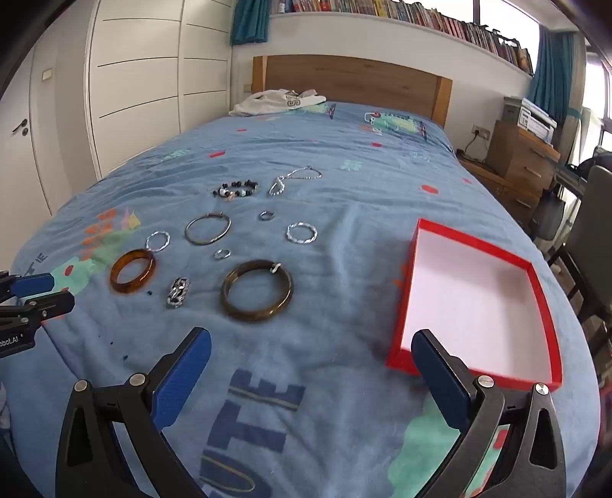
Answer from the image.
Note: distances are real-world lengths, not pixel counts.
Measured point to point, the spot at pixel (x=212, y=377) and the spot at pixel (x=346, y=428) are 0.119m apart.
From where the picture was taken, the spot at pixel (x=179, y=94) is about 1.098m away.
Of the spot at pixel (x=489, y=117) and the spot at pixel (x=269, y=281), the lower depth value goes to the spot at pixel (x=269, y=281).
